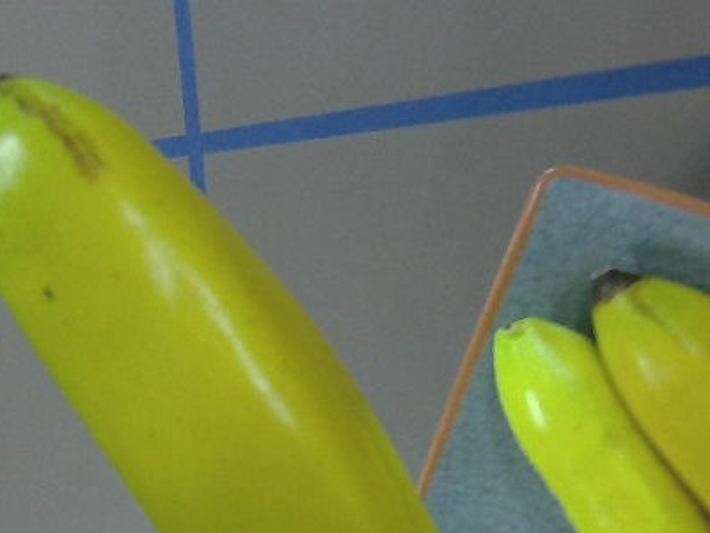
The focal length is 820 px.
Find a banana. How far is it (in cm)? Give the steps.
Location: (206, 384)
Edge pixels: (130, 490), (341, 368)
Size in pixels = √((341 - 130)² + (490 - 368)²) = 244 px
Physical size ≈ 3.7 cm
Depth = focal length × physical size / size in pixels = 820 × 3.7 / 244 = 12.4 cm
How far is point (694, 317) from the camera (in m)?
0.210
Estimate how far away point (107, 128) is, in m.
0.128
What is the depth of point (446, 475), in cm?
27.8
